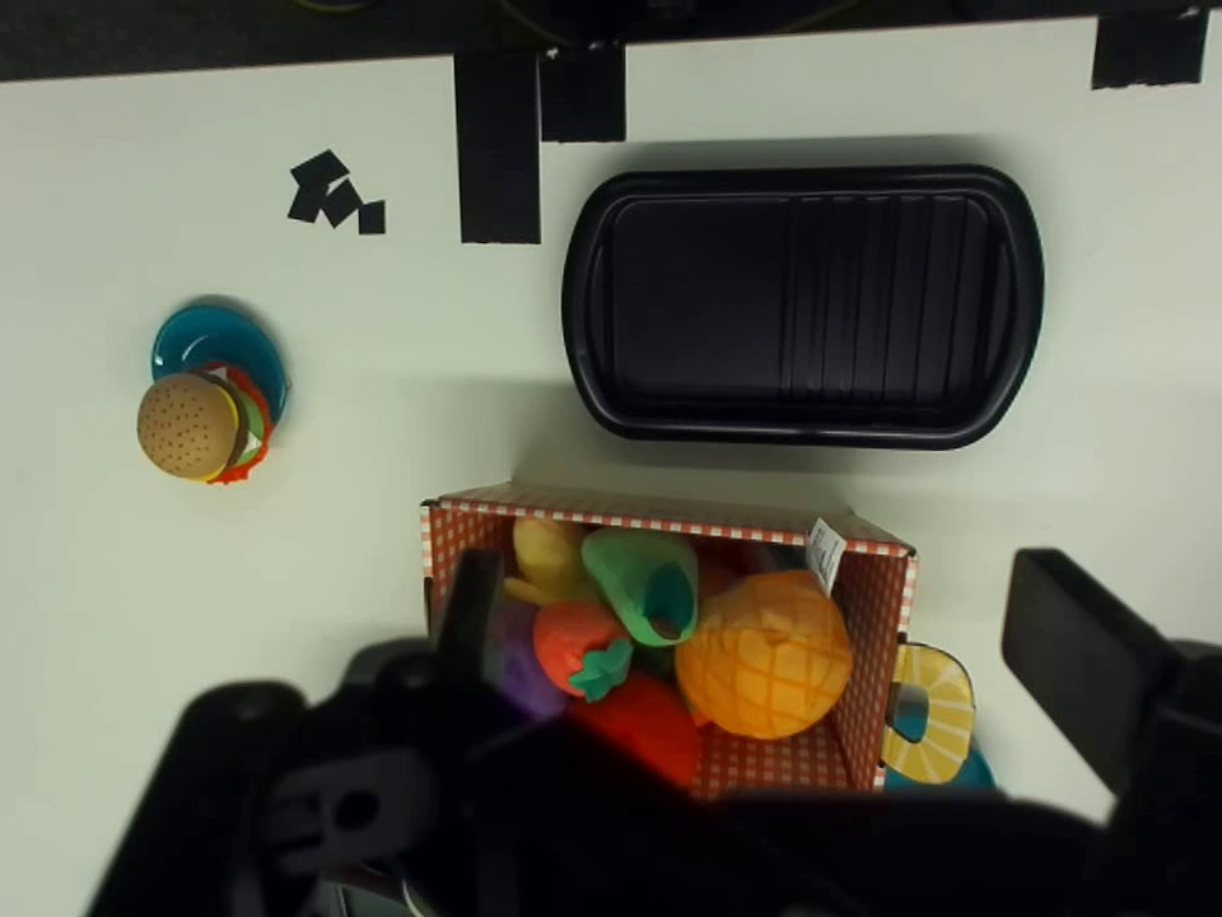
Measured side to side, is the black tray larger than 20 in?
no

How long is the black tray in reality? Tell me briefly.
At its longest, the black tray measures roughly 10.4 in.

